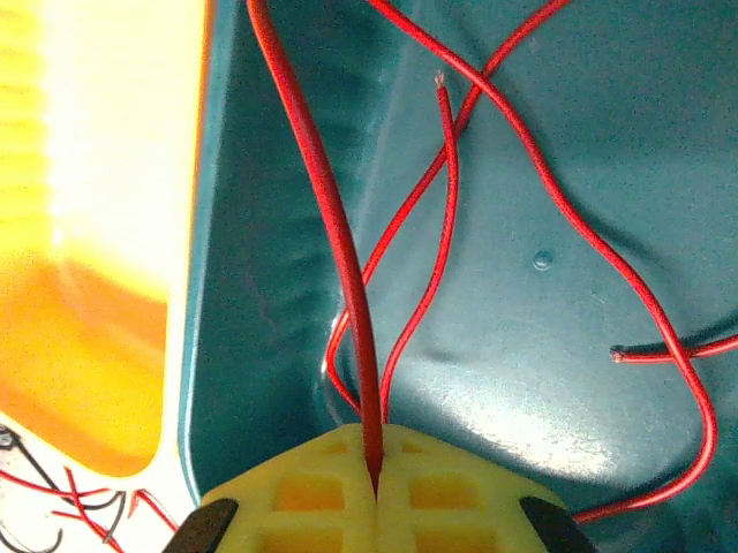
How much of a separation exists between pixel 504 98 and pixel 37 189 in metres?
0.226

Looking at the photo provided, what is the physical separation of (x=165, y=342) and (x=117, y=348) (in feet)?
0.097

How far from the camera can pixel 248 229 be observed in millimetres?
126

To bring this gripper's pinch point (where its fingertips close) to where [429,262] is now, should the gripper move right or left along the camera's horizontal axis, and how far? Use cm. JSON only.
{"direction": "right", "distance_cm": 1.9}

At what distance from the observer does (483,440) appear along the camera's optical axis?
0.169m

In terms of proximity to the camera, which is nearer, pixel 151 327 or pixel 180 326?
pixel 180 326

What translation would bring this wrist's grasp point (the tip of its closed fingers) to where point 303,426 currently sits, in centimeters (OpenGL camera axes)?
(-2.9, -2.6, -9.4)

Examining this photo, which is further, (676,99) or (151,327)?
(151,327)

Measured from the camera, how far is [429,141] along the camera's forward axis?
0.147 m

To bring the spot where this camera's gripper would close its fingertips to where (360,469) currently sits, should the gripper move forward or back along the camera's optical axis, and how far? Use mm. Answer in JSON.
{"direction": "back", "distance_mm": 22}

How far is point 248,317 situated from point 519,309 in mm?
89

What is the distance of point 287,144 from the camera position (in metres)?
0.126

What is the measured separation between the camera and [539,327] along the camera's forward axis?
0.489 ft

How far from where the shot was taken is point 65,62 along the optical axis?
0.678 ft

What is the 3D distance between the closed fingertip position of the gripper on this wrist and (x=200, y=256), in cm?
6.7

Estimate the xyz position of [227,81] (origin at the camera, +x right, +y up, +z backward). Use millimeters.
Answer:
(-32, 45, -101)

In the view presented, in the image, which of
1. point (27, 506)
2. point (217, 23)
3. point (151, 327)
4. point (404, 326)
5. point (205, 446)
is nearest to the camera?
point (217, 23)

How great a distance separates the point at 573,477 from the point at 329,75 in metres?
0.155

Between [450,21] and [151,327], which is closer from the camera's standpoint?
[450,21]

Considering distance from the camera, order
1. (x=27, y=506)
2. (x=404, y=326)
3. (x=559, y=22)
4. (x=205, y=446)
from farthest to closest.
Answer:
(x=27, y=506) → (x=404, y=326) → (x=205, y=446) → (x=559, y=22)

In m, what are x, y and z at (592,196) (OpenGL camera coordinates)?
(0.065, 0.025, -0.132)

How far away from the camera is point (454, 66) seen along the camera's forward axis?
13.4 centimetres

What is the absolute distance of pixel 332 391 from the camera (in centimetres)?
19.1

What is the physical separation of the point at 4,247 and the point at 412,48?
8.61 inches

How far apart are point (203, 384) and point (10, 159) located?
16.7 centimetres

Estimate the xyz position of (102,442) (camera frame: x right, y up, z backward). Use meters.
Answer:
(-0.111, -0.067, -0.185)

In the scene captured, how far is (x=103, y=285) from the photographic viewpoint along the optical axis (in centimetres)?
23.7
